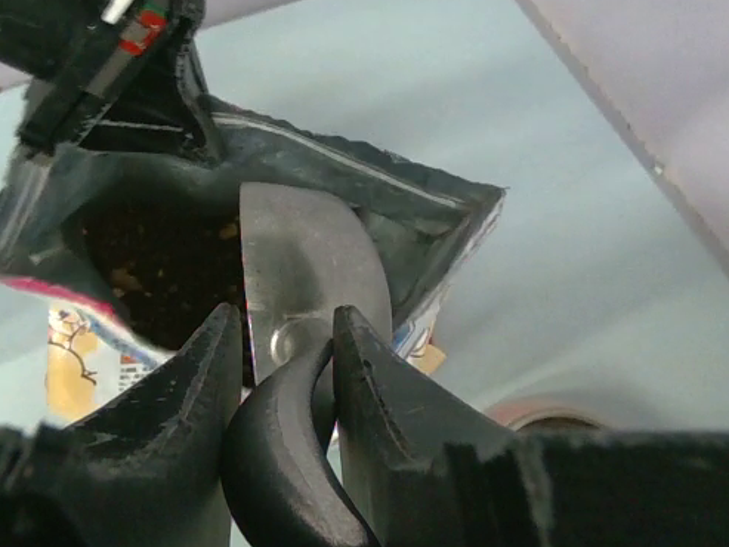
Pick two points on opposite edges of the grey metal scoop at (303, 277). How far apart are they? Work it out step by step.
Real size ≈ 3.9 cm
Edge pixels: (245, 283), (384, 269)
Apparent size = √((384 − 245)² + (283 − 269)²) = 140 px
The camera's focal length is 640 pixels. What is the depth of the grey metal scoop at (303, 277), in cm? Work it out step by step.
Depth = focal length × real size ÷ apparent size = 640 × 3.9 ÷ 140 = 17.8 cm
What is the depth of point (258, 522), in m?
0.090
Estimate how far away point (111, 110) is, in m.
0.275
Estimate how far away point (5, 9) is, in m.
0.216
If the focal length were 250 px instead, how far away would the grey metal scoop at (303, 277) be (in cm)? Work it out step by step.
Depth = focal length × real size ÷ apparent size = 250 × 3.9 ÷ 140 = 7.0 cm
